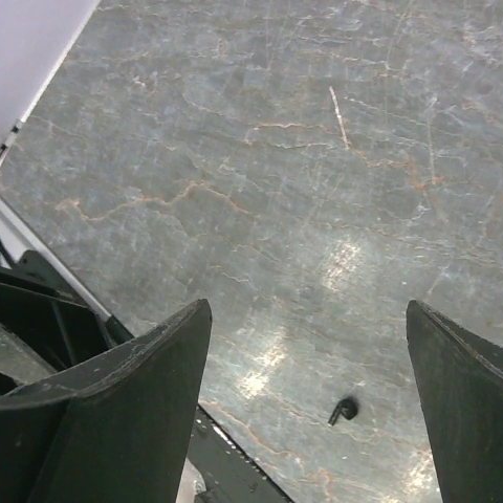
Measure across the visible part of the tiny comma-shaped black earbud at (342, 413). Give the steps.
Real span: about 3.2 cm
Opposite edges: (331, 424), (357, 399)
Apparent span = sqrt((357 - 331)^2 + (424 - 399)^2) = 36 px
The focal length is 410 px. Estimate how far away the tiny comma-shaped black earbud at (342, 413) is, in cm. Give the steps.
Depth = focal length * real span / apparent span = 410 * 3.2 / 36 = 36.4 cm
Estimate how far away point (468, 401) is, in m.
0.09
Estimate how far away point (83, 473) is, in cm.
6.7
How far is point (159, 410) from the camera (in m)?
0.10
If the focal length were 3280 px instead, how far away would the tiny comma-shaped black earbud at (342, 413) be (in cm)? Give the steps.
Depth = focal length * real span / apparent span = 3280 * 3.2 / 36 = 291.6 cm
